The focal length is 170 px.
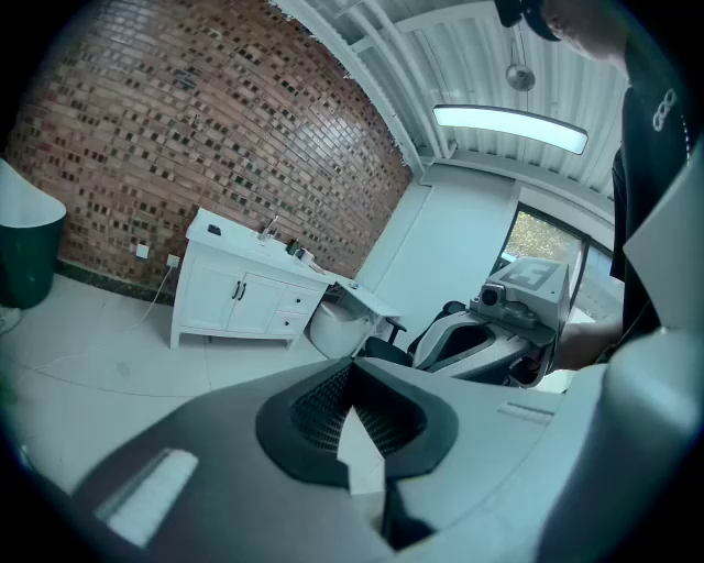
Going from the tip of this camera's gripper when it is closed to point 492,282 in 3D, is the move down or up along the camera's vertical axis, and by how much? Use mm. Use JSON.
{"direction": "up", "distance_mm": 51}

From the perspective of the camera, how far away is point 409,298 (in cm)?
180.2

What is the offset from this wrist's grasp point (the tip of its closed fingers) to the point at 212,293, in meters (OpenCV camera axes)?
(-0.785, 0.022, 0.662)

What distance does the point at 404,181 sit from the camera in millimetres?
2081

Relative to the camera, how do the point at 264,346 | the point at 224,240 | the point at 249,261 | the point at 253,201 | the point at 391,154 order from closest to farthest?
the point at 224,240 < the point at 249,261 < the point at 253,201 < the point at 264,346 < the point at 391,154

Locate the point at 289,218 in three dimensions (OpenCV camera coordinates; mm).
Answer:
(-535, -531, 1341)

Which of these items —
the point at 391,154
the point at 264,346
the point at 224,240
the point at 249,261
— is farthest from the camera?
the point at 391,154

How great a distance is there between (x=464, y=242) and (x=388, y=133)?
1.509 m

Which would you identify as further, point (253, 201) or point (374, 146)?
point (374, 146)

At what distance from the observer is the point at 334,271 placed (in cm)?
199.5

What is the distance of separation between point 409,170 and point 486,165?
3.353 feet

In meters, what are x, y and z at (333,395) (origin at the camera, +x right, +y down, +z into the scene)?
(-0.010, 0.064, 0.080)

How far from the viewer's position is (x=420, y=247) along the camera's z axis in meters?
1.862

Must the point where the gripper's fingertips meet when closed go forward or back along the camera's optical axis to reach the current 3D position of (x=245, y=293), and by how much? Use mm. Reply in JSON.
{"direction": "forward", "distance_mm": 800}

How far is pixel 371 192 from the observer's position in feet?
5.912

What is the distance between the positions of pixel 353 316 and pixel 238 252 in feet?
4.423

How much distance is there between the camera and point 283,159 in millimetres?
1064

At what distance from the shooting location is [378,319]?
1477mm

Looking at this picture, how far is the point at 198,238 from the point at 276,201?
756 mm

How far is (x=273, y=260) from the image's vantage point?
0.900 m

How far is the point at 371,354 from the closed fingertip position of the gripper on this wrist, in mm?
1253

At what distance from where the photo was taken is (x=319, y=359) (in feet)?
5.097

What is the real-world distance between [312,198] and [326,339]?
136.4 cm

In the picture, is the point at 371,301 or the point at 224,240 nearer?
the point at 224,240

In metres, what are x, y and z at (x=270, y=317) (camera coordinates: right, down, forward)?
(-0.585, 0.270, 1.107)

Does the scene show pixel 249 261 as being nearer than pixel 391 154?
Yes

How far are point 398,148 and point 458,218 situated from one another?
113.2 centimetres
